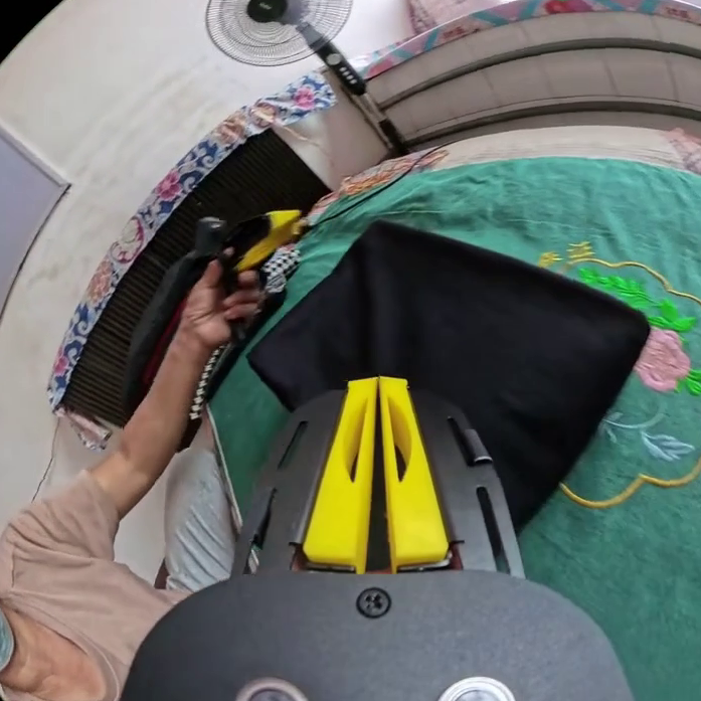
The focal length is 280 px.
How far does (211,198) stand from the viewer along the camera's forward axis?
103.2 cm

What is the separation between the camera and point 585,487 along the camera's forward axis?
151 mm

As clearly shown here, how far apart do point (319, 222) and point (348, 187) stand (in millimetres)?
155

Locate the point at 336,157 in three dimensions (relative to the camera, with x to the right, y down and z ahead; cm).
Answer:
(-9.1, -99.0, 128.8)

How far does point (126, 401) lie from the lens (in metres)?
0.654

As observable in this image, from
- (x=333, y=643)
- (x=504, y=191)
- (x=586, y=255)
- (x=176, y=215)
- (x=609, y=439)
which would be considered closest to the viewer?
(x=333, y=643)

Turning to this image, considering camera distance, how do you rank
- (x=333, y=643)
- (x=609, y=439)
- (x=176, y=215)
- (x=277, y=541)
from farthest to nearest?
(x=176, y=215) > (x=609, y=439) > (x=277, y=541) > (x=333, y=643)

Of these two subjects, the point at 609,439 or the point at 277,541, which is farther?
the point at 609,439

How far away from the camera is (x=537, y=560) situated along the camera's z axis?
14.6cm

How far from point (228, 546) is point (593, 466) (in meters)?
0.597

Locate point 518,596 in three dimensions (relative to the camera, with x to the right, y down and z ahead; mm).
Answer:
(32, 47, 34)

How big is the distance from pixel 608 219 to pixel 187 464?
835 millimetres

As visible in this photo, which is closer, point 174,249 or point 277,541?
point 277,541

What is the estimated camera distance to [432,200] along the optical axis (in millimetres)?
509

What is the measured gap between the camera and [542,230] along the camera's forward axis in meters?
0.308

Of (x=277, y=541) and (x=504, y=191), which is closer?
(x=277, y=541)

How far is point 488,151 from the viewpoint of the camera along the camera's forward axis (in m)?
0.530

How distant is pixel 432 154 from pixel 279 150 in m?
0.739

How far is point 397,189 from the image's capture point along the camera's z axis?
64.7 cm

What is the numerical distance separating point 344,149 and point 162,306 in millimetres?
1220

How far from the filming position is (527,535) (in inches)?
6.44

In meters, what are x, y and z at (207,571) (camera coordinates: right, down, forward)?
(-0.294, 0.412, 0.403)

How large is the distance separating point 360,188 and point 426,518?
36.86 inches
